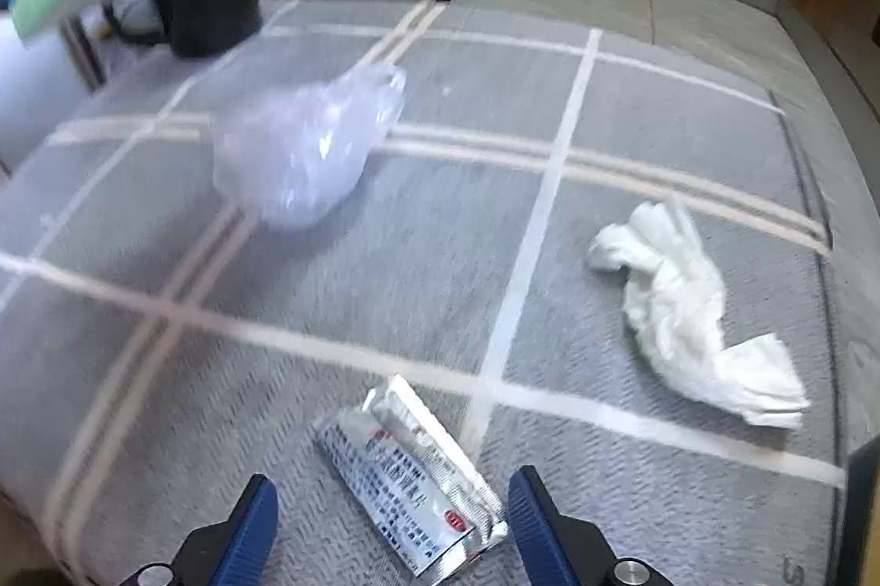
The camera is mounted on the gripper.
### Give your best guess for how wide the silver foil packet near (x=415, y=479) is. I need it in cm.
I'd put it at 3.3 cm.

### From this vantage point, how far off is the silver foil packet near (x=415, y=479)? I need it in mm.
The silver foil packet near (x=415, y=479) sits about 121 mm away.

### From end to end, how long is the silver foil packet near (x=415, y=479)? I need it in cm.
Looks like 5.1 cm.

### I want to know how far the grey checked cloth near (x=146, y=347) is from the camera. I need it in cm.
Somewhere near 16.7 cm.

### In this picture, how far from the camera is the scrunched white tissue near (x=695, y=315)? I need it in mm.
That's 129 mm.

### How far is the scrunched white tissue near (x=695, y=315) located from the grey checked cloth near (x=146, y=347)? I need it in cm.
Just about 19.4 cm.

